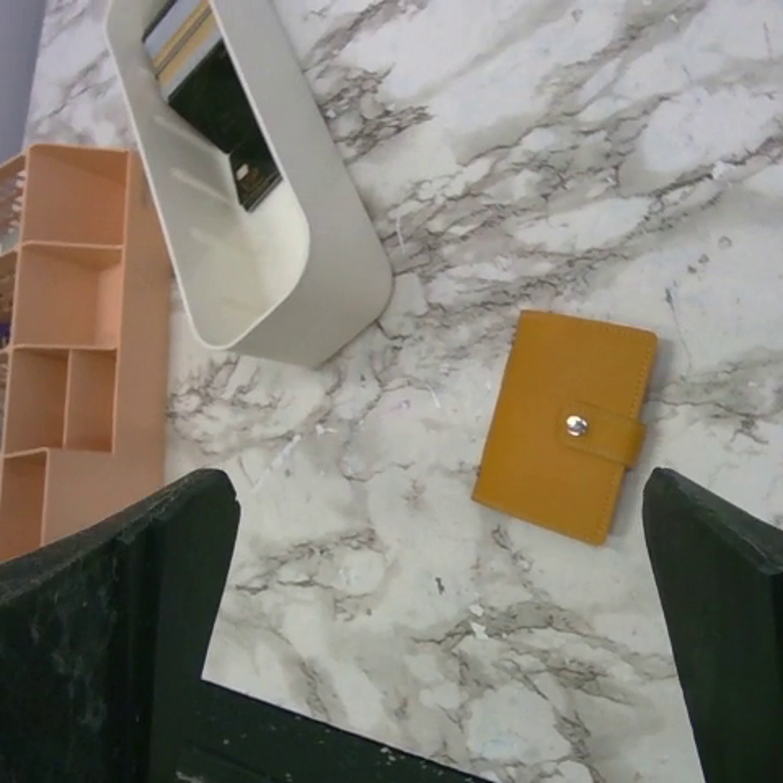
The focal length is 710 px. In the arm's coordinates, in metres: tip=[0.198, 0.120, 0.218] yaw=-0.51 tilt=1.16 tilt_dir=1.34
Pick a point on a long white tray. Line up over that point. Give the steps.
Long white tray: pixel (322, 245)
Where the gripper would land: (702, 514)
Error right in the picture ≈ -0.167 m
Error up in the picture ≈ 0.143 m
Picture right, in the arm's axes = (cos(yaw), sin(yaw)) = (cos(-0.51), sin(-0.51)) = (0.873, -0.488)
Picture up, in the arm's axes = (-sin(yaw), cos(yaw)) = (0.488, 0.873)
Move = error right × picture right + error up × picture up = -0.167 × (0.873, -0.488) + 0.143 × (0.488, 0.873) = (-0.076, 0.206) m
Target = tip + move = (0.198, 0.120) + (-0.076, 0.206) = (0.122, 0.326) m
Length of the move = √((-0.076)² + 0.206²) = 0.220 m
Lined up before the move (within 0.02 m)? 0.220 ≥ 0.02, so no
